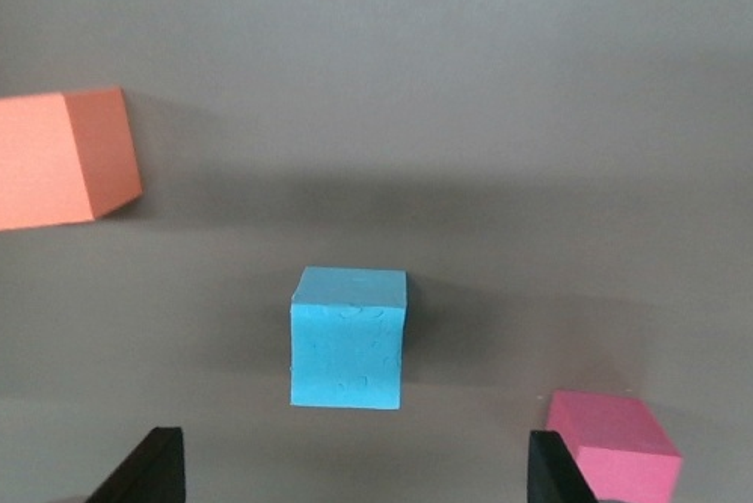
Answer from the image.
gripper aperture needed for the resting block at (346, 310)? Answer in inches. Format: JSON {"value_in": 2.2}
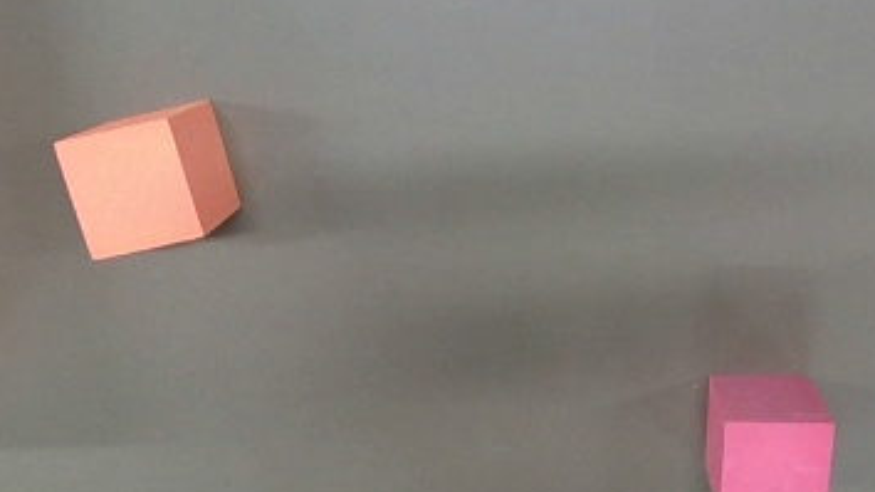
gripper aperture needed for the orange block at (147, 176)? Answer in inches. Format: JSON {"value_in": 3.0}
